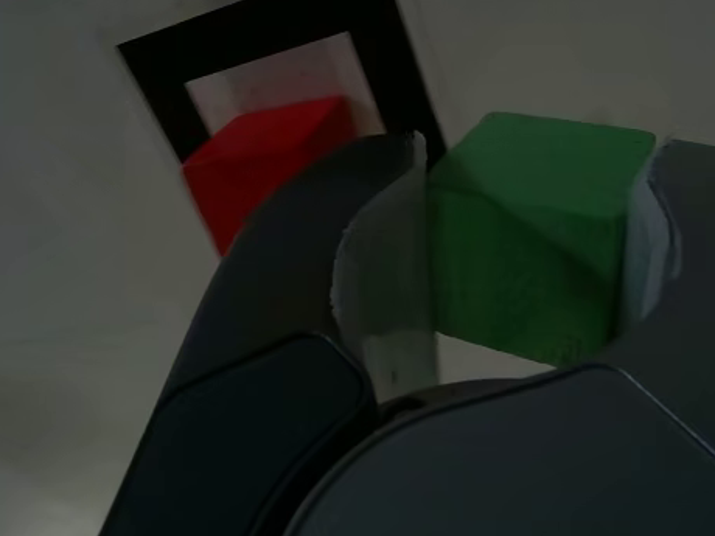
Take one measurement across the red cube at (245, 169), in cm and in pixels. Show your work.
Real size ≈ 5.2 cm
Edges: (200, 210), (326, 98)
Size in the image = √((326 - 200)² + (210 - 98)²) = 169 px
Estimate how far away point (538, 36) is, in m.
0.18
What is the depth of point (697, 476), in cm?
5.2
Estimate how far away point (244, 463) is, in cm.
6.0
